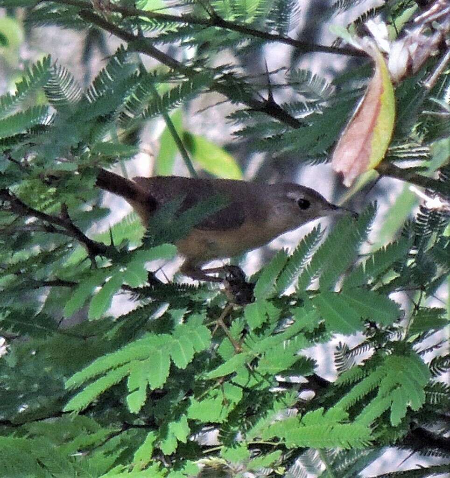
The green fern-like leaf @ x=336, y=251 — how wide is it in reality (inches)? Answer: 0.6 inches
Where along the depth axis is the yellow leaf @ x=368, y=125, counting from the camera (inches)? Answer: 14.2 inches
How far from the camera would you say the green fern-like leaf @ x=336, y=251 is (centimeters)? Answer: 45.7 centimeters
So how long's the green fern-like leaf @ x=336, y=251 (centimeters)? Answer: 5.3 centimeters
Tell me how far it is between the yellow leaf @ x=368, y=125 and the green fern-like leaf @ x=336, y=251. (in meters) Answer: 0.108 meters
